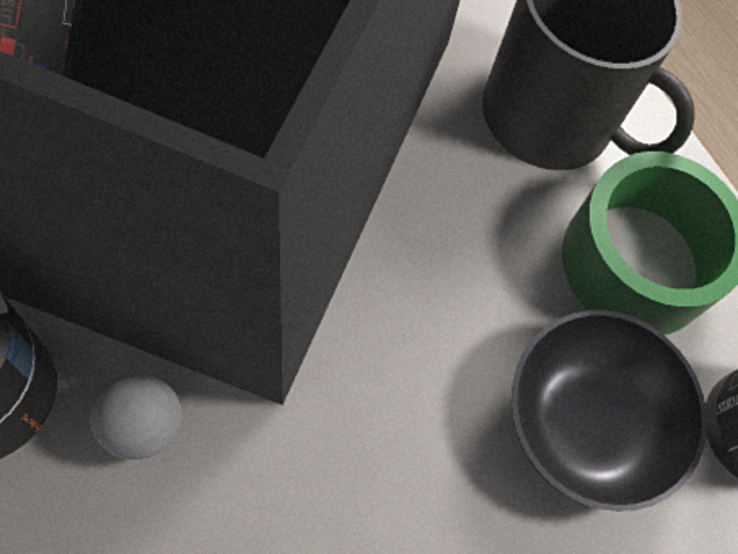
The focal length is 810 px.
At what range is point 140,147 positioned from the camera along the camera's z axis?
0.749 ft

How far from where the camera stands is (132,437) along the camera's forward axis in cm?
37.3

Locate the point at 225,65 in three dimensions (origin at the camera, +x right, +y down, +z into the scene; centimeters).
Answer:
(-8.3, -12.4, 49.7)

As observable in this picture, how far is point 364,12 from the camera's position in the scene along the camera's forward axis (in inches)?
9.72

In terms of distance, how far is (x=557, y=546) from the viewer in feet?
1.32

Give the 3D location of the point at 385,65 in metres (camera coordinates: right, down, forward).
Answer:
(0.007, -0.079, 0.310)

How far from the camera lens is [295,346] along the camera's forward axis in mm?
377

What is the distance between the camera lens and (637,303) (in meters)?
0.42

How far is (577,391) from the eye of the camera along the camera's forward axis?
43.3 centimetres

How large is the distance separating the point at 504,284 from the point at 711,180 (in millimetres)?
132

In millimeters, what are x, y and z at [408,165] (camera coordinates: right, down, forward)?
(24, -66, 485)

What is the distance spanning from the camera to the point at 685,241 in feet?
1.58

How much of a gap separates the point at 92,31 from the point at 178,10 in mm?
51

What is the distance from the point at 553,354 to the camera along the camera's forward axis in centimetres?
43.1
